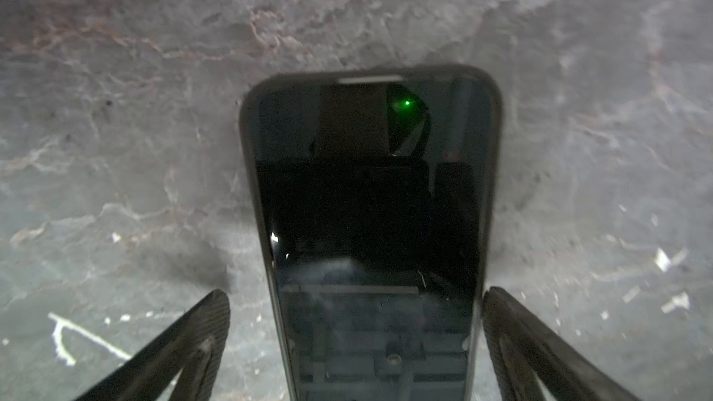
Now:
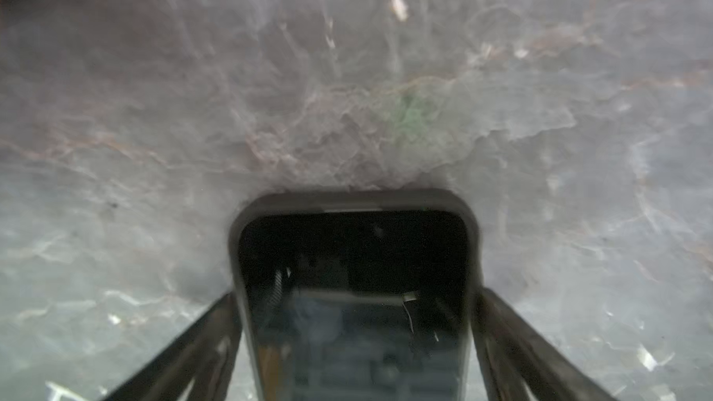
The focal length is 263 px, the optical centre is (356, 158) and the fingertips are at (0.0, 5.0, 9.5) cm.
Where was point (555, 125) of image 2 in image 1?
out of view
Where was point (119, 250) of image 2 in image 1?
[116, 156]
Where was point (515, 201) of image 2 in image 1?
[526, 83]
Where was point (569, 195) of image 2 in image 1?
[581, 74]
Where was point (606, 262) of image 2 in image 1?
[618, 150]
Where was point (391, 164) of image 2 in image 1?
[397, 43]
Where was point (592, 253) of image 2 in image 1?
[605, 140]
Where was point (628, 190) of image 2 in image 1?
[640, 67]
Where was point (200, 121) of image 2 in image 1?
[196, 0]
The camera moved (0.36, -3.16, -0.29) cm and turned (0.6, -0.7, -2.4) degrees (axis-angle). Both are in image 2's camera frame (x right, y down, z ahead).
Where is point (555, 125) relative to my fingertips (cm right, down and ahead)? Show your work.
Same point in image 1: out of view, so can't triangulate
Estimated depth: about 7.7 cm
Right of the camera = (x - centre x) * depth / focal length = (555 - 356) * 7.7 / 263 = 5.8 cm
Down from the camera = (y - centre y) * depth / focal length = (125 - 158) * 7.7 / 263 = -1.0 cm
Offset = (right, down, depth) - fingertips = (5.8, -1.0, 7.7) - (0.0, 5.0, 9.5) = (5.8, -6.0, -1.8) cm
If I closed now, would that point be between the fingertips? no
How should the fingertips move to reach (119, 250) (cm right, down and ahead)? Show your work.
Same point in image 1: (116, 156)
Lens distortion: small
Corrected for the turn = (116, 156) rotated by (-0.6, 0.7, 2.4) degrees = (122, 149)
Disparity in y = 149 - 250 = -101 px
Pixels from centre = 149 - 158 = -9 px
Depth = (focal length * move down - pixels from centre * move ahead) / disparity = (263 * (-3.16) - (-9) * (-0.29)) / (-101) = (-831.08 - 2.61) / (-101) = -833.69 / (-101) = 8.3 cm
Right of the camera: about -7.5 cm
Down from the camera: about 2.7 cm
Offset = (right, down, depth) - fingertips = (-7.5, 2.7, 8.3) - (0.0, 5.0, 9.5) = (-7.5, -2.3, -1.2) cm
If I closed now, would that point be between the fingertips? no
